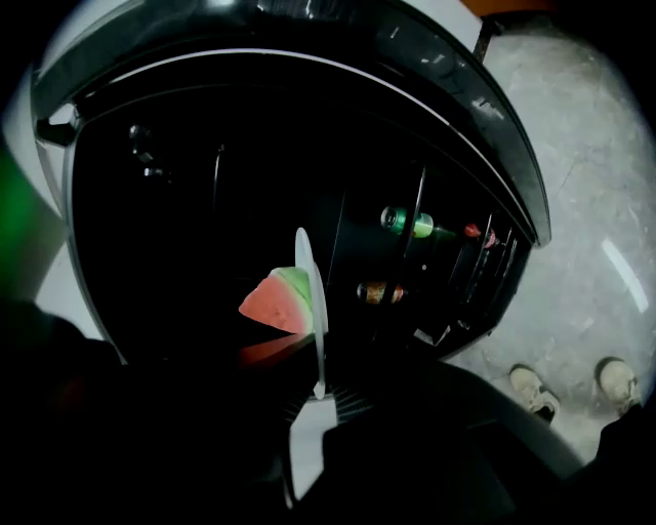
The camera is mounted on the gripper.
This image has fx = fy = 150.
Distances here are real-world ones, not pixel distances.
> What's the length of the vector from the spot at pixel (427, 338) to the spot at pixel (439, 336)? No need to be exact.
31 mm
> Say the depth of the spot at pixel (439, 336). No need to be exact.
307 mm
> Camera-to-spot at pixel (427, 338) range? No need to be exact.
310 mm
